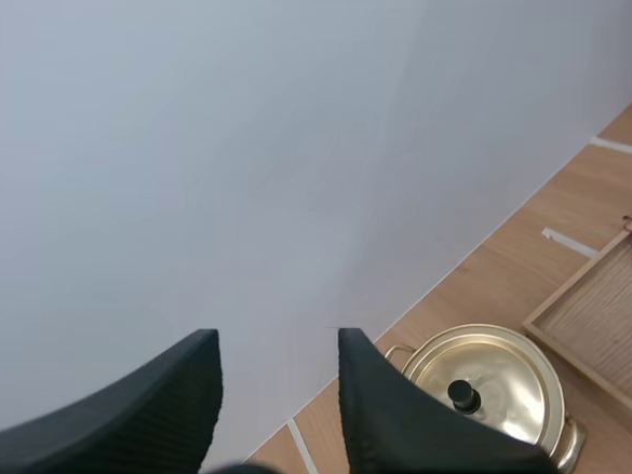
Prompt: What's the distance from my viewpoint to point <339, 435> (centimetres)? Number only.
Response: 52.4

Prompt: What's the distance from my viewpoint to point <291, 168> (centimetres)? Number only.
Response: 43.0

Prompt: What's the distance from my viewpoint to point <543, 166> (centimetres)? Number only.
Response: 53.5

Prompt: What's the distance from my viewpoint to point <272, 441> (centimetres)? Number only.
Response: 58.4

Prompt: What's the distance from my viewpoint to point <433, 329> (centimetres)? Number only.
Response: 51.8

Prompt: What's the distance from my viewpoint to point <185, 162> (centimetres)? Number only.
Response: 37.1

